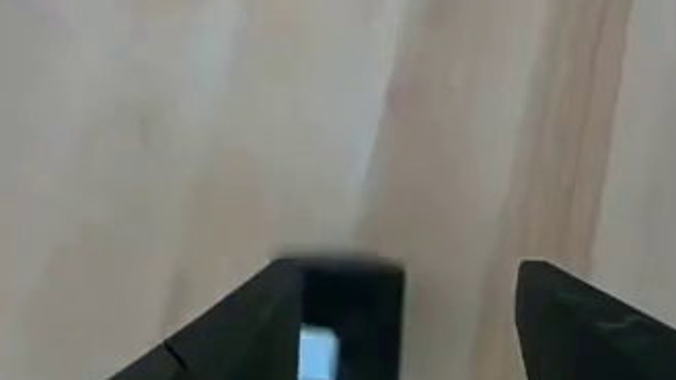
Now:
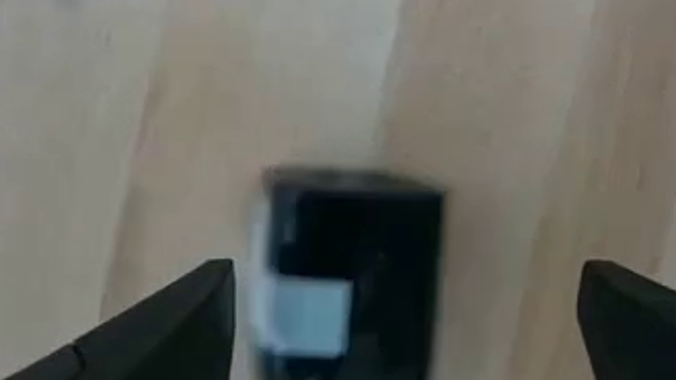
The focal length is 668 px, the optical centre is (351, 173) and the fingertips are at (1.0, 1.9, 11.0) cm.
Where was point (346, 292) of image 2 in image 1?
[332, 337]
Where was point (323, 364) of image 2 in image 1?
out of view
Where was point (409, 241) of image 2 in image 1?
[376, 302]
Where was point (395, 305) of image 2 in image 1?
[366, 341]
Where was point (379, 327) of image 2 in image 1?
[355, 363]
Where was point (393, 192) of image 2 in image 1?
[367, 270]
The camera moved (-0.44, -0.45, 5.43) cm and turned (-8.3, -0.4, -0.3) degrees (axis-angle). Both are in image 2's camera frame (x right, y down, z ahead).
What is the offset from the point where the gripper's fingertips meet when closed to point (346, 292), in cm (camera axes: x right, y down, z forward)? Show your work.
Same point in image 1: (332, 337)
Lens distortion: small
Without the rotation = (332, 337) rotated by (8.3, 0.4, 0.3) degrees = (336, 237)
Parallax in y = 237 - 292 = -55 px
Pixels from centre = 237 - 173 = 64 px
Depth = (focal length · move down - pixels from centre · move ahead) / parallax = (668 · (-0.45) - 64 · 5.43) / (-55) = (-300.6 - 347.52) / (-55) = -648.12 / (-55) = 11.8 cm
Right of the camera = (x - centre x) · depth / focal length = (346 - 351) · 11.8 / 668 = -0.1 cm
Down from the camera = (y - centre y) · depth / focal length = (292 - 173) · 11.8 / 668 = 2.1 cm
From the fingertips = (right, down, depth) - fingertips = (-0.1, 2.1, 11.8) - (1.0, 1.9, 11.0) = (-1.1, 0.2, 0.8) cm
Would the fingertips close on that exact spot? maybe
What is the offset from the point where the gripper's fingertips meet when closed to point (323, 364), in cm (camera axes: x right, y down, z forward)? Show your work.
Same point in image 1: out of view, so can't triangulate
Depth by eye ≈ 10.8 cm
Right of the camera = (x - centre x) · depth / focal length = (323 - 351) · 10.8 / 668 = -0.5 cm
Down from the camera = (y - centre y) · depth / focal length = (364 - 173) · 10.8 / 668 = 3.1 cm
From the fingertips = (right, down, depth) - fingertips = (-0.5, 3.1, 10.8) - (1.0, 1.9, 11.0) = (-1.5, 1.2, -0.2) cm
Would the fingertips close on that exact spot? maybe
